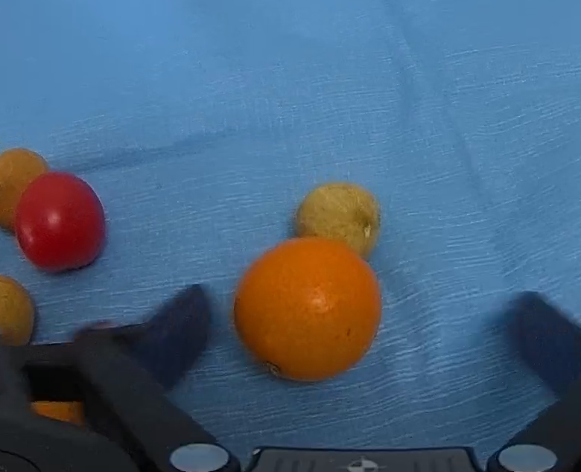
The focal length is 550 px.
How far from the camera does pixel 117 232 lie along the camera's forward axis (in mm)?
170

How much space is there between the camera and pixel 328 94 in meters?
0.19

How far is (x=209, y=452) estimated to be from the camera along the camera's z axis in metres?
0.07

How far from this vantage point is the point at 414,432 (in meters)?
0.13

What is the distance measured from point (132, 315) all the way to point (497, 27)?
17.7 cm

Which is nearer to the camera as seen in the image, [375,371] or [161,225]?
[375,371]

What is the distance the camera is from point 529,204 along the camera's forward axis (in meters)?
0.16

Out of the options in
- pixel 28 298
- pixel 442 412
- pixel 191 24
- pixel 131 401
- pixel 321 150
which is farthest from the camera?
pixel 191 24

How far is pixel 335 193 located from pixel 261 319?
45mm

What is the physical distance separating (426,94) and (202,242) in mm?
93

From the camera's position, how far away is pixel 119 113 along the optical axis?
19.8cm

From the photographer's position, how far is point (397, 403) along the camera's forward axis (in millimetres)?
132

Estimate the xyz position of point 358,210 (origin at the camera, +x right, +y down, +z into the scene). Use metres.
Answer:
(0.019, -0.007, 0.152)

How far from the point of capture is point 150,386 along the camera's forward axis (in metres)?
0.08

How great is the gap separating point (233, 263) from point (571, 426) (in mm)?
111

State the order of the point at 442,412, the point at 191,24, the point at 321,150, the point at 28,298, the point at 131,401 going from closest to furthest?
1. the point at 131,401
2. the point at 442,412
3. the point at 28,298
4. the point at 321,150
5. the point at 191,24

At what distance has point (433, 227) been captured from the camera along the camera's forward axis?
0.16 m

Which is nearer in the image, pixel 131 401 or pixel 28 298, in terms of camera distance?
pixel 131 401

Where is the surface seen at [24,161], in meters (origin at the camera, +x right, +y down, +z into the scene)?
(-0.088, -0.022, 0.168)

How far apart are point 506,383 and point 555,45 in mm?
144

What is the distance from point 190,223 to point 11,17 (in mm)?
171

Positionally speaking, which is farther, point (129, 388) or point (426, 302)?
point (426, 302)

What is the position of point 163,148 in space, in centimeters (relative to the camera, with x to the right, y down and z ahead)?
(-4.4, -2.9, 18.7)
